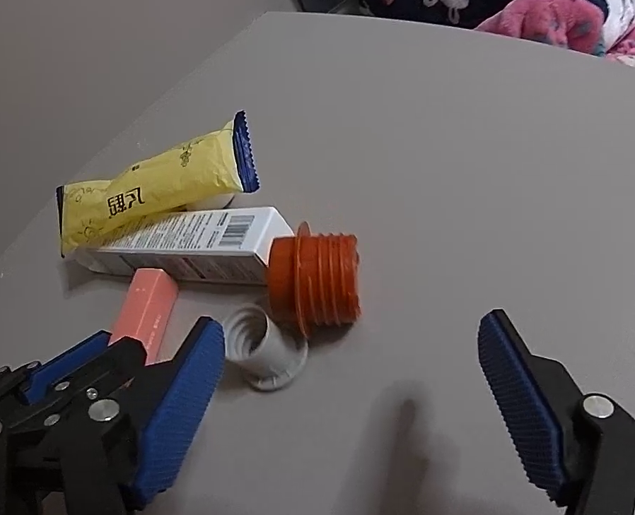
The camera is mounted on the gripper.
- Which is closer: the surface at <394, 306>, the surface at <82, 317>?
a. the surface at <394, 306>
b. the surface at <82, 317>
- a
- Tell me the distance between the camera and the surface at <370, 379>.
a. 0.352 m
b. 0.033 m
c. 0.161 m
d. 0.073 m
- c
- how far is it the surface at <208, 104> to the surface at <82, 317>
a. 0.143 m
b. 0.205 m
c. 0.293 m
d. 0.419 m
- b
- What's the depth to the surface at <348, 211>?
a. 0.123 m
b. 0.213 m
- b
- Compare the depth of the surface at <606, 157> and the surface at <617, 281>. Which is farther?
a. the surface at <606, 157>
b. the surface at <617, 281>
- a
